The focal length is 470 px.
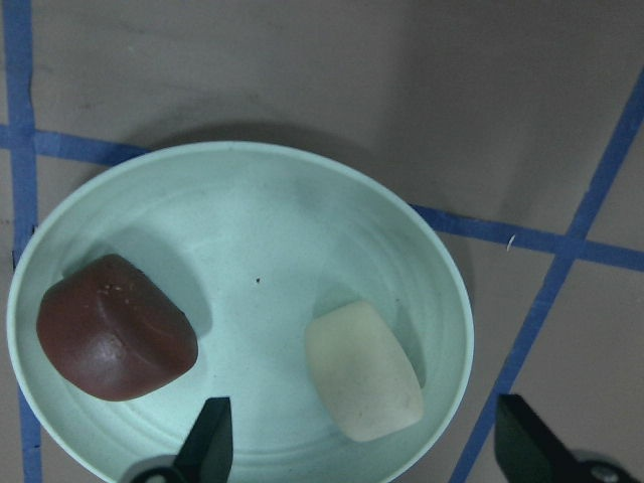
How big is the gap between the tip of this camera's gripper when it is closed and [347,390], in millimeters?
37

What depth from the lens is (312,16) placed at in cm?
17.1

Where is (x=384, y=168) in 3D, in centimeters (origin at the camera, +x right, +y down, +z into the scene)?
(2.5, -3.0, 19.6)

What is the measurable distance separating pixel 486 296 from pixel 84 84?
0.642 feet

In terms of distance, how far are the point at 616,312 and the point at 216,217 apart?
0.198 m

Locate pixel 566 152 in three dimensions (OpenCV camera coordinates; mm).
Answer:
(101, -37, 196)

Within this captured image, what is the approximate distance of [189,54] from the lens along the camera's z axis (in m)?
0.175

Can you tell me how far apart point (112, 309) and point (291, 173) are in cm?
8.5

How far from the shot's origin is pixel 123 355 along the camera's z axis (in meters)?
0.177

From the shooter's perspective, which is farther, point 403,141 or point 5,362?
point 5,362

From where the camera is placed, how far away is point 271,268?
0.689 feet

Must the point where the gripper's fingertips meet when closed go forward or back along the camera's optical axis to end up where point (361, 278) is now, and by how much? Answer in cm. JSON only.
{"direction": "forward", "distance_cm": 5.3}

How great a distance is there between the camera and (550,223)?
0.209m

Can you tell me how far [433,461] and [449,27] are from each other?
22.8 cm

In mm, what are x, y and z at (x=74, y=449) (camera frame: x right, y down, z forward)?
(-119, 99, 219)

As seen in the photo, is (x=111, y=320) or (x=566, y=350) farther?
(x=566, y=350)

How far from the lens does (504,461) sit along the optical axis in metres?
0.139

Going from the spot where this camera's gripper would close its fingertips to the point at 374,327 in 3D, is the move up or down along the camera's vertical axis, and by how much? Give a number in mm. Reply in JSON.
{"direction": "up", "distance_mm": 20}

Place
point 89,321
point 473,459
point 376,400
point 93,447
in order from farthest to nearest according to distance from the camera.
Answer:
point 473,459 > point 93,447 > point 376,400 > point 89,321

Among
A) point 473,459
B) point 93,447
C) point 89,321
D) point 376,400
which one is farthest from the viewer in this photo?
point 473,459

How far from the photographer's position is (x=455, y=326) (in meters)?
0.205

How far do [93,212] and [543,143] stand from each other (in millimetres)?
185

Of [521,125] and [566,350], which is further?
[566,350]

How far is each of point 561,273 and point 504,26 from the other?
11.5 cm

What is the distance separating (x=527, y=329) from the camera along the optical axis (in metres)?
0.233

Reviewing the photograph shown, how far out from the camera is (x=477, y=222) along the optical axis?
0.680ft

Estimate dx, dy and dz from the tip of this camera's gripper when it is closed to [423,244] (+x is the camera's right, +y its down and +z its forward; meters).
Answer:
(0.027, -0.057, 0.027)
